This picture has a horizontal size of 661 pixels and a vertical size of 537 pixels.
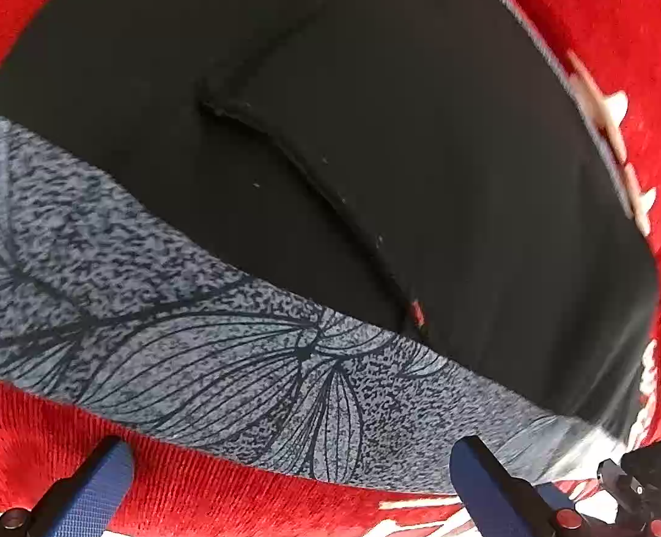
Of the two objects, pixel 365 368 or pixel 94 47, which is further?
pixel 365 368

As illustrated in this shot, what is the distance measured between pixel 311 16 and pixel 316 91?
0.03m

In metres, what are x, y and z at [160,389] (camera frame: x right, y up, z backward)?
(-0.033, -0.023, -0.065)

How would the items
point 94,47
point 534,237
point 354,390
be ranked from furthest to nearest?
point 534,237, point 354,390, point 94,47

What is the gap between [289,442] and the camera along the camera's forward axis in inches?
3.11

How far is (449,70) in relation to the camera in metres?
0.11

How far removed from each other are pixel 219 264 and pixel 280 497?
0.07 metres

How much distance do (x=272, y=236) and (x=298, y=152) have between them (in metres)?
0.02

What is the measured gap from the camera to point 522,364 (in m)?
0.12

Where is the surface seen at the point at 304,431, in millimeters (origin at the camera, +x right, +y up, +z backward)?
(-6, -37, -81)

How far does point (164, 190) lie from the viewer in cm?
6.6

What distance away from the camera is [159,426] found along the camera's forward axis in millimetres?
65

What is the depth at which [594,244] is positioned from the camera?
0.16 m

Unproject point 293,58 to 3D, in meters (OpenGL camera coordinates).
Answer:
(-0.007, 0.050, -0.080)

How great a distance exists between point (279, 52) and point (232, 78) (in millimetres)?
15

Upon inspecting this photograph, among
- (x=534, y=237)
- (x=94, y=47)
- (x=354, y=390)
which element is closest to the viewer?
(x=94, y=47)

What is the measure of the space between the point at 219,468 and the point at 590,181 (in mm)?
227

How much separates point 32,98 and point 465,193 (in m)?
0.11

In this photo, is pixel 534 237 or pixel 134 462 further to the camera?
pixel 534 237

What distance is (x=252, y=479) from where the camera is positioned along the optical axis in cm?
9.2

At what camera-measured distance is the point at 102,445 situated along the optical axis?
7.1 cm

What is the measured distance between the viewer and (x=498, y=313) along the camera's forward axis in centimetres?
11.2
